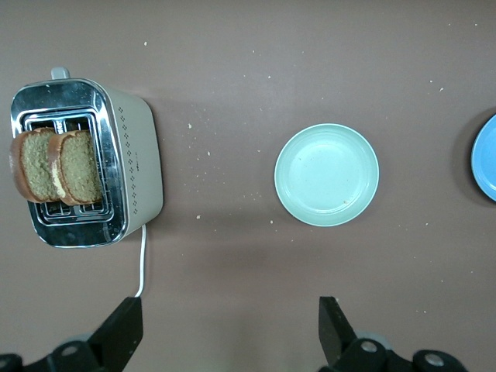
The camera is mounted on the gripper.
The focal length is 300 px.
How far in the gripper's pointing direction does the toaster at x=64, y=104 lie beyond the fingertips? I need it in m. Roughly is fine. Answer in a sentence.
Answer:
The approach depth from the fingertips to the toaster at x=64, y=104 is about 0.27 meters.
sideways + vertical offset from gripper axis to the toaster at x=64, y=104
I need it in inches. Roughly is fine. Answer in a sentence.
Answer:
The alignment correction needed for the toaster at x=64, y=104 in the gripper frame is 10 inches left and 6 inches up.
